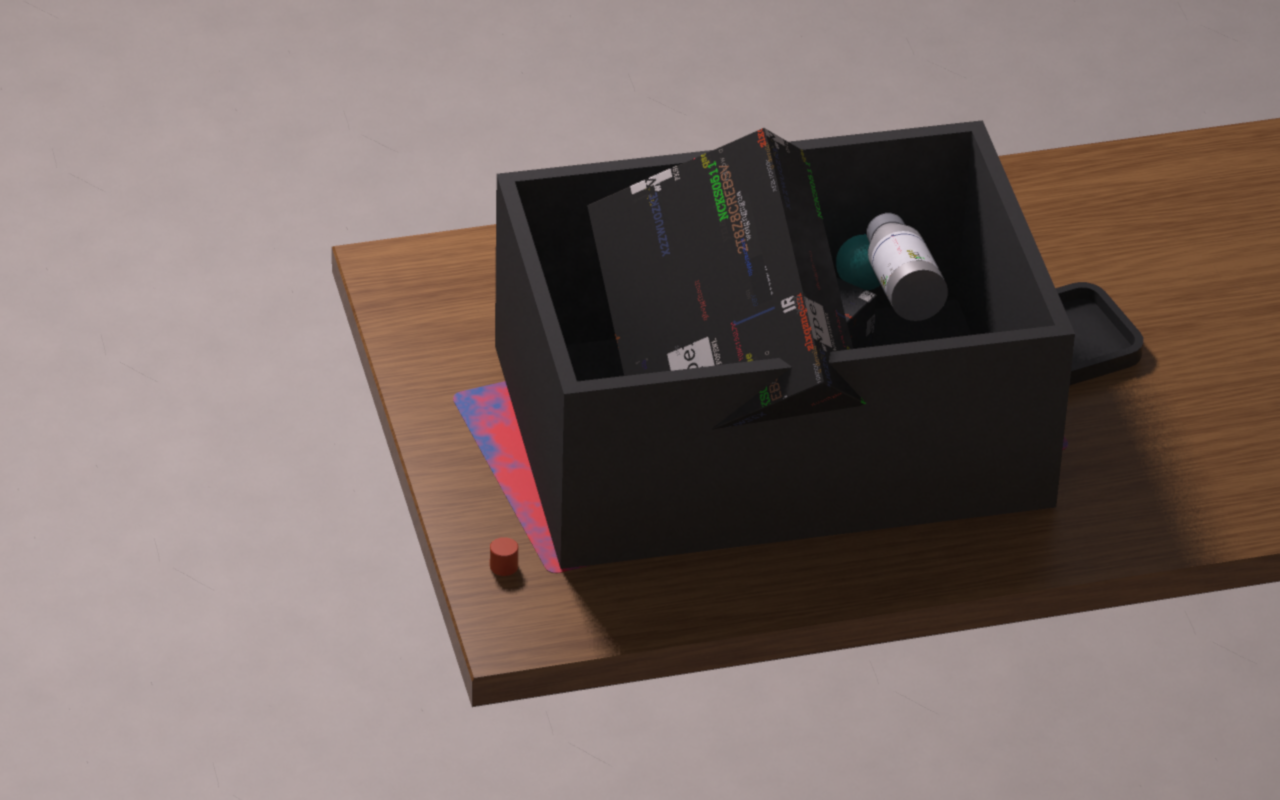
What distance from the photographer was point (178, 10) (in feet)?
17.611

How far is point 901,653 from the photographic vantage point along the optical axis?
15.185ft

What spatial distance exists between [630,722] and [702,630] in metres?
0.948

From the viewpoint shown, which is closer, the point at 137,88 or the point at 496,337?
the point at 496,337

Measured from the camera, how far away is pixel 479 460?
3.747 metres

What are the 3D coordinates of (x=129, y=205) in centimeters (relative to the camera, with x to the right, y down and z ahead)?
(-52.6, -20.1, 510.8)

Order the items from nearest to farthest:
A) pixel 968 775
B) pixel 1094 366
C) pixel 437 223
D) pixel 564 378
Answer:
1. pixel 564 378
2. pixel 1094 366
3. pixel 968 775
4. pixel 437 223

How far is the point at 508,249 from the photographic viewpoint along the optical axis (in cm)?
372.3

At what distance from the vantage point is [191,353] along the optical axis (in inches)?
194.15

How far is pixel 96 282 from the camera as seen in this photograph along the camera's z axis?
16.443 feet

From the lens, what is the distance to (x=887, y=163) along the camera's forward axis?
379.7 cm

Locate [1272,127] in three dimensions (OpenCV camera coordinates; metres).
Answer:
(0.522, -0.225, 4.088)

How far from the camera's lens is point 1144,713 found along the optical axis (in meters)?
4.576

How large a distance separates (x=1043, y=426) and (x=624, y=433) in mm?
321

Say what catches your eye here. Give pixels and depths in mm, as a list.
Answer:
- ball (856, 263): 3787 mm
- box (728, 274): 3622 mm

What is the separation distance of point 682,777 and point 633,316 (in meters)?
0.935

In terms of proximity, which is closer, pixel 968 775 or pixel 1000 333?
pixel 1000 333

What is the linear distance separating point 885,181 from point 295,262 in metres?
1.349
